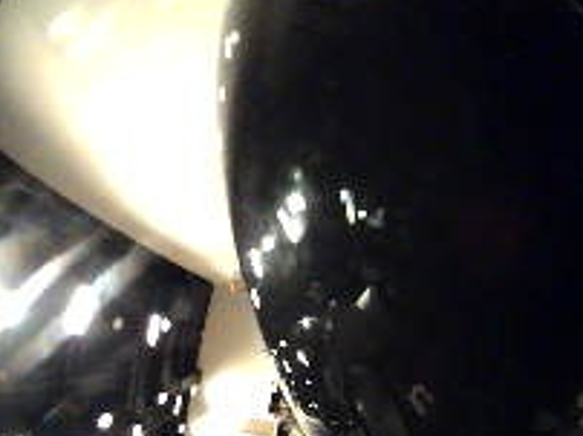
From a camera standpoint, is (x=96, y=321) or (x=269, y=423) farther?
(x=269, y=423)

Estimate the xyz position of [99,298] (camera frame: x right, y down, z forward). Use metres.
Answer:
(-2.842, 1.073, 2.369)

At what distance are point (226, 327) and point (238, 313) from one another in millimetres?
499

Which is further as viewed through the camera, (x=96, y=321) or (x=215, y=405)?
(x=215, y=405)

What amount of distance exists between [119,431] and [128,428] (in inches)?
9.14

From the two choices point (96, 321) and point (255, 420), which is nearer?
point (96, 321)

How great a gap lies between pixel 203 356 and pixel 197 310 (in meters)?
1.32

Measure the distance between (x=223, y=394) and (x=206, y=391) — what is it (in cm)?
49.4

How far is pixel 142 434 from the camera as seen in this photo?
2412 millimetres

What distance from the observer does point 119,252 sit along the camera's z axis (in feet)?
9.31

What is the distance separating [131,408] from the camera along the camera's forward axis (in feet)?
7.95

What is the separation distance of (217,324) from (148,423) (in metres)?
3.00

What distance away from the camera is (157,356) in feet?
11.15

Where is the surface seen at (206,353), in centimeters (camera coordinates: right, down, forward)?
(-221.1, 348.1, 474.0)

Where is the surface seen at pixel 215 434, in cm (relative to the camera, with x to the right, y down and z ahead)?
(-178.1, 511.6, 342.8)

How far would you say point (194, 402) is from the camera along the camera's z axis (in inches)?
154.60

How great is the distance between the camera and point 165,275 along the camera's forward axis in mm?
3868

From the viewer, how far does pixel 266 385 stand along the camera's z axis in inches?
164.32

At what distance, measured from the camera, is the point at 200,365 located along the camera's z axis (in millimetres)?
4588

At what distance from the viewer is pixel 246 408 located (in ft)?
12.69

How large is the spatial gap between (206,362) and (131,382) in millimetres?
2271
